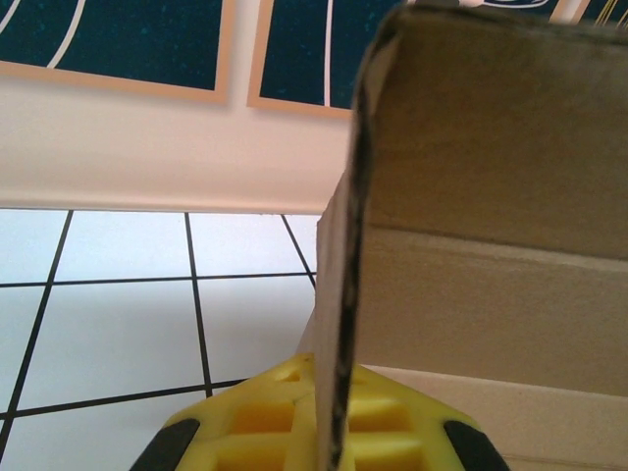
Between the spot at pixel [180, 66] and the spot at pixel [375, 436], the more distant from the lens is the spot at pixel [180, 66].
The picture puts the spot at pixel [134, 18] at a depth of 31.2 centimeters.
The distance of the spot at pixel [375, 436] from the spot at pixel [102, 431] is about 19.9 centimeters.
